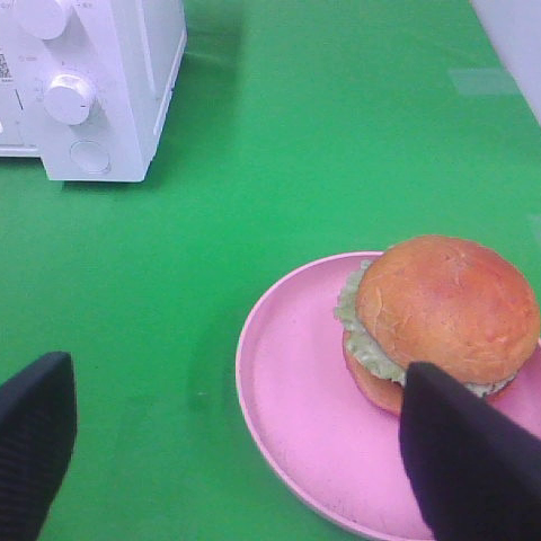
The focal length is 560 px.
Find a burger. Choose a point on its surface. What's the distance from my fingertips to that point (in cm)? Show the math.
Where the fingertips would meet: pixel (244, 395), depth ≈ 12.0 cm
Burger: pixel (442, 317), depth ≈ 32.7 cm
Forward = object depth - fingertip depth = 32.7 - 12.0 = 20.7 cm
Right of the fingertips ≈ 11.5 cm
Down from the fingertips ≈ 0.8 cm
Straight-line distance = √(forward² + right² + down²) = √(20.7² + 11.5² + 0.8²) = 23.7 cm
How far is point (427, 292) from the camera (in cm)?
33.3
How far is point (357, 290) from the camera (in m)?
0.37
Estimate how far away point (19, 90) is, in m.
0.46
